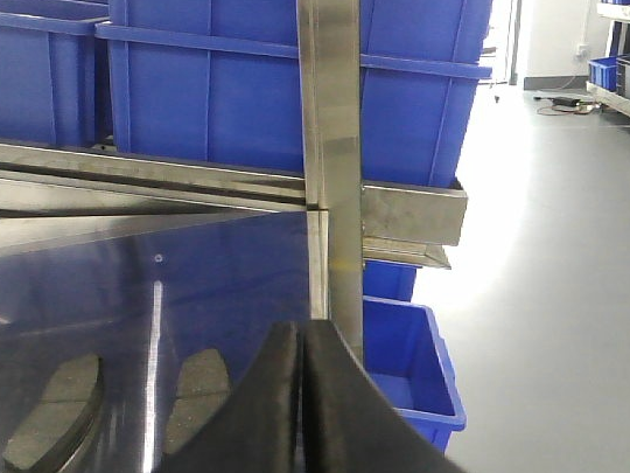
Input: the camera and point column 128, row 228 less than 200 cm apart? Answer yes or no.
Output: Yes
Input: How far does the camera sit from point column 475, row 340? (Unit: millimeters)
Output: 1849 mm
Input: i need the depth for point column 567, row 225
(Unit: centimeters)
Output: 264.5 cm
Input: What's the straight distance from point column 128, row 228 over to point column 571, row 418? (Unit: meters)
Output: 1.337 m
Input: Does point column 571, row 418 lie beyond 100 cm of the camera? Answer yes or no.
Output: Yes
